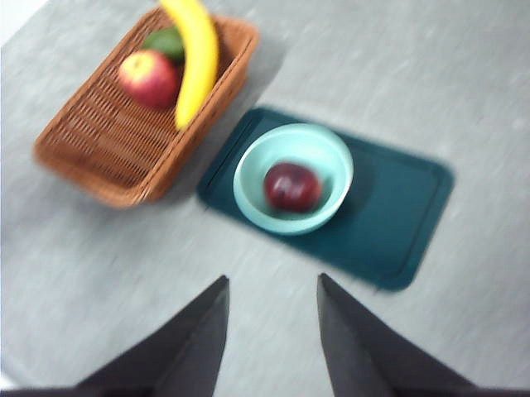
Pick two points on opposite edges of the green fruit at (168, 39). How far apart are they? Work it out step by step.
Physical size: about 4.2 cm
Opposite edges: (162, 53), (175, 26)
Size in the image = sqrt((175 - 162)^2 + (53 - 26)^2) = 30 px
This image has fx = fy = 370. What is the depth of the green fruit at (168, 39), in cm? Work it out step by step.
Distance from the camera = focal length * physical size / size in the image = 370 * 4.2 / 30 = 51.8 cm
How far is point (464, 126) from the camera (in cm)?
43.5
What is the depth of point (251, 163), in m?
0.413
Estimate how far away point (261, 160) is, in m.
0.424
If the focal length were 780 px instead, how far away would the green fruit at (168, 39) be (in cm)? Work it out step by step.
Distance from the camera = focal length * physical size / size in the image = 780 * 4.2 / 30 = 109.2 cm
